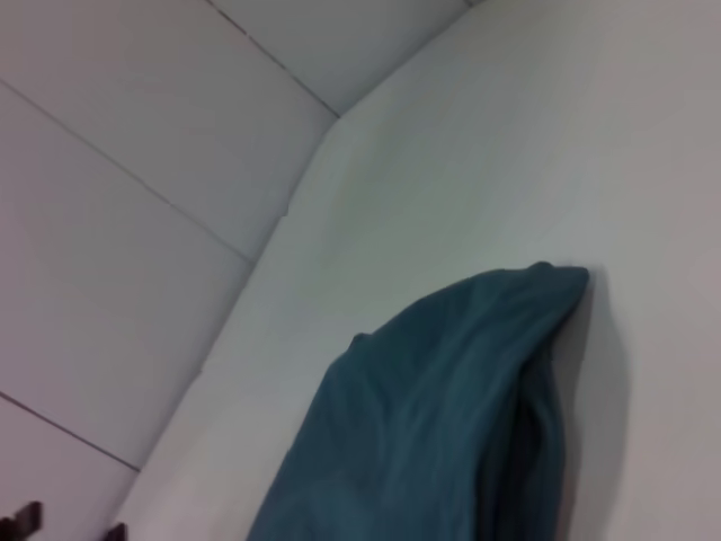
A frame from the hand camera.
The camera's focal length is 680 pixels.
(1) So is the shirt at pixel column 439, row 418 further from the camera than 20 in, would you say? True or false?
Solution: false
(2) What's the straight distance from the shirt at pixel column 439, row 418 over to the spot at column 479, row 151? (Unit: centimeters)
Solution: About 39.8 cm, straight-line.
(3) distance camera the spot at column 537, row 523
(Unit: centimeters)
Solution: Looks like 34.8 cm.
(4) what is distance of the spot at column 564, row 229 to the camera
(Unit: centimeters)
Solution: Approximately 51.2 cm.
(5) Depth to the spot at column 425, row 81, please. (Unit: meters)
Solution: 1.052 m or so.
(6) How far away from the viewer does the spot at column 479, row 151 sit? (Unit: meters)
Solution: Around 0.724 m.
